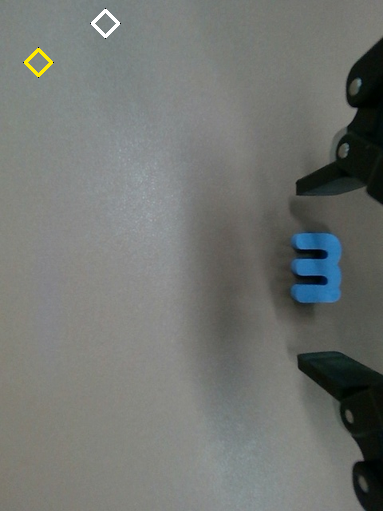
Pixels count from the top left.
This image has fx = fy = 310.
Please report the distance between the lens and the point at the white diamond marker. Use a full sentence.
In this image, the depth of the point at the white diamond marker is roughly 6.3 inches.
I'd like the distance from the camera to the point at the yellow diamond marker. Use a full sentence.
Relative to the camera, the point at the yellow diamond marker sits at a depth of 6.3 inches.
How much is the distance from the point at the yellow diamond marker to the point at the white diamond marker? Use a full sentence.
The real-world distance between the point at the yellow diamond marker and the point at the white diamond marker is approximately 1.6 inches.
